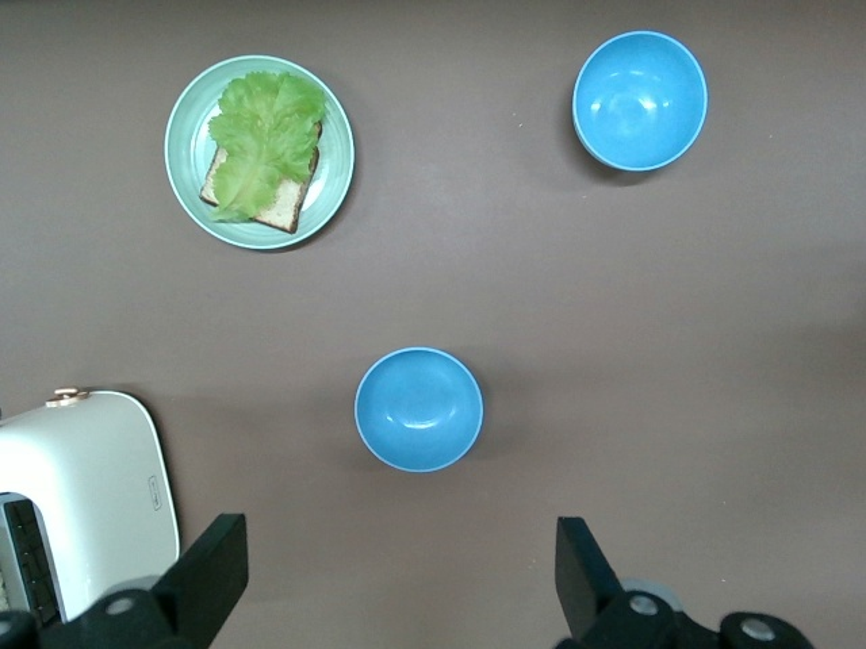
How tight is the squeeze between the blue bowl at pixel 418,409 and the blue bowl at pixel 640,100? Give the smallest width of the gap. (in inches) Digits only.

10.2

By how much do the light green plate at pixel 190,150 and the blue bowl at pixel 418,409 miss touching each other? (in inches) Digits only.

6.0

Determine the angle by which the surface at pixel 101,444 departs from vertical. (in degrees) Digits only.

0

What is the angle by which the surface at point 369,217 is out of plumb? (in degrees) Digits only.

90

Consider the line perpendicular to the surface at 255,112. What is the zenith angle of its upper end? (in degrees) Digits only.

12

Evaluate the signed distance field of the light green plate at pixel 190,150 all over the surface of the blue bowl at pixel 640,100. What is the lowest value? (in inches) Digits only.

8.9

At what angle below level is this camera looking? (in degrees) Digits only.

84

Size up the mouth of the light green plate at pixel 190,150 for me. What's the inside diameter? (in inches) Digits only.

7.4

